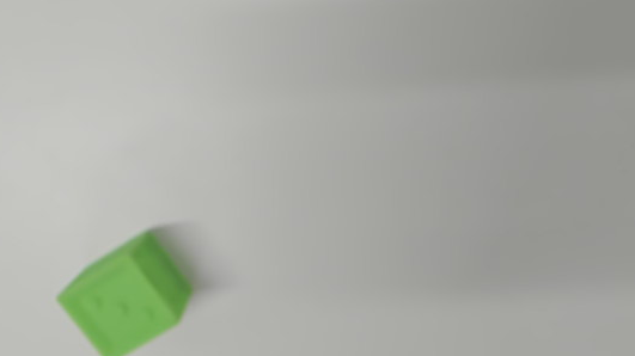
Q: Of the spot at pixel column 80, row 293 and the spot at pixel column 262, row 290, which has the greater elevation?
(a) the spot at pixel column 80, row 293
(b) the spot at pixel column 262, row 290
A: (a) the spot at pixel column 80, row 293
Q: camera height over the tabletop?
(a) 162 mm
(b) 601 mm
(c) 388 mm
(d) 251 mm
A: (c) 388 mm
